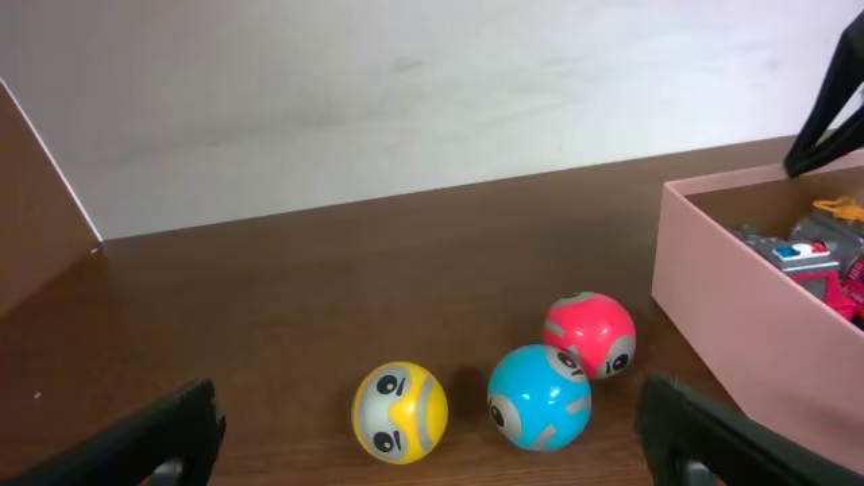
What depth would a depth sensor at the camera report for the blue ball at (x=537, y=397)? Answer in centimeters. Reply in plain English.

Its depth is about 23 cm.

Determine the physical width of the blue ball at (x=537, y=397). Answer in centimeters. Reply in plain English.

Looks like 6 cm.

